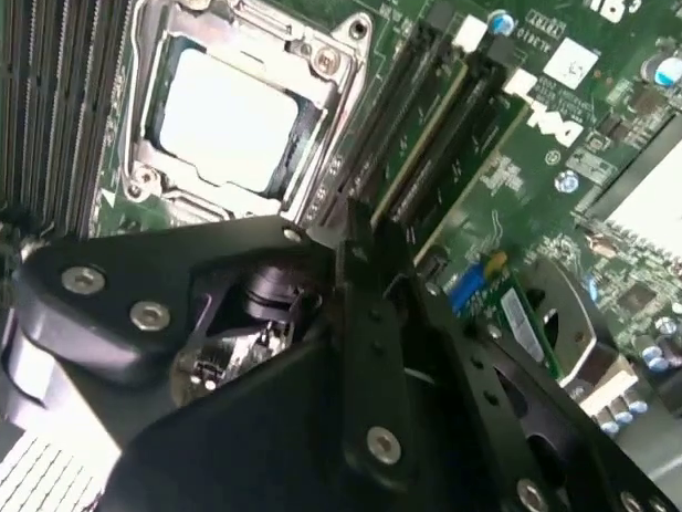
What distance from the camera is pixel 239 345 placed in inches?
8.73

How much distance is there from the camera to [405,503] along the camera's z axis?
0.201ft

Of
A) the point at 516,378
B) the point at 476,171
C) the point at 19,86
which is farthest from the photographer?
the point at 19,86

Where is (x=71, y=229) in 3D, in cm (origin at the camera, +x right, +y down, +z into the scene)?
(-11.9, -1.2, 19.0)

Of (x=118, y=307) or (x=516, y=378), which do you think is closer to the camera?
(x=118, y=307)

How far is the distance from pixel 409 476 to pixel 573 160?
0.139 meters

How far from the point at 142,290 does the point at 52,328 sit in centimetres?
1.4

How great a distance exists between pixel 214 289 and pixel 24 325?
0.113ft

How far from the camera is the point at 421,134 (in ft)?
0.487

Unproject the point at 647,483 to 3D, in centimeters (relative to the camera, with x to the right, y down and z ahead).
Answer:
(6.0, 4.4, 8.5)

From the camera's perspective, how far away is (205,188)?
170 mm

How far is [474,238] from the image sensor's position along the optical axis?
0.179m

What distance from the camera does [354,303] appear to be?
0.313 ft

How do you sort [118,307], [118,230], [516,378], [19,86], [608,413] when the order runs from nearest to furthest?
[118,307] < [516,378] < [19,86] < [118,230] < [608,413]

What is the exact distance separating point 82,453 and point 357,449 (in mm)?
43

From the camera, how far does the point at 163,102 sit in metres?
0.153

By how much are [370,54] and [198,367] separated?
17.1 cm

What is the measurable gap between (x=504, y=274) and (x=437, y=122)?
62 mm

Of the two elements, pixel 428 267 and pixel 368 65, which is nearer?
pixel 368 65

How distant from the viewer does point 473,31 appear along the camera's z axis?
12.3cm

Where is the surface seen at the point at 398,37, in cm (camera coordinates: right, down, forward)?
(1.9, -7.1, 14.0)

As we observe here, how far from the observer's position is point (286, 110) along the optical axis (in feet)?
0.493
